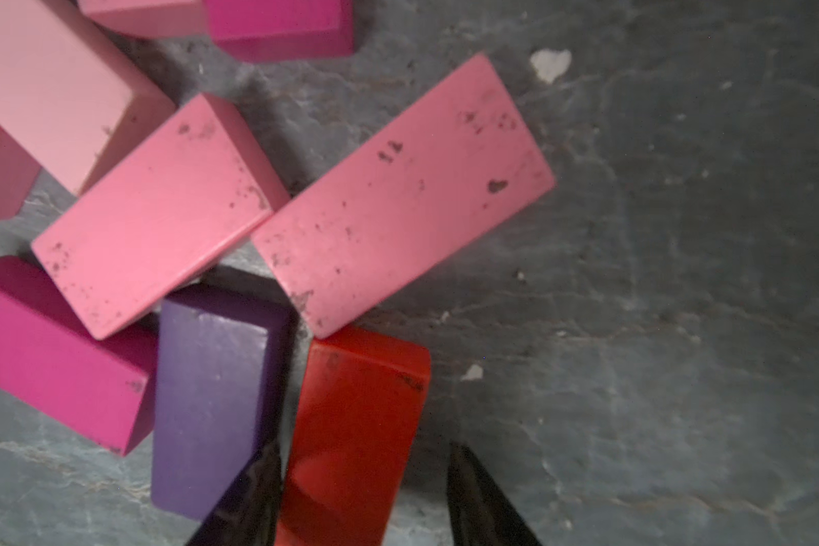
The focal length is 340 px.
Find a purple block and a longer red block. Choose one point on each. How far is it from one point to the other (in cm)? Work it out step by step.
Purple block: pixel (225, 334), depth ≈ 8.5 cm
Longer red block: pixel (365, 385), depth ≈ 8.2 cm
Offset in the image plane ≈ 3.6 cm
Depth offset = 8.5 − 8.2 = 0.3 cm
Distance = √(offset in the image plane² + depth offset²) = √(3.6² + 0.3²) = 3.6 cm
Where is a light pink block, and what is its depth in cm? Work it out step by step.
Position in the image: (180, 203)
Opposite edges: (64, 295), (254, 140)
Span in the image = √((254 − 64)² + (295 − 140)²) = 245 px
Physical span ≈ 6.2 cm
Distance = focal length × physical span / span in the image = 340 × 6.2 / 245 = 8.6 cm
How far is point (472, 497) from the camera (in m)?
0.073
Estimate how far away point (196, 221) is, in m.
0.080
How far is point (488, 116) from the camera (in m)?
0.069
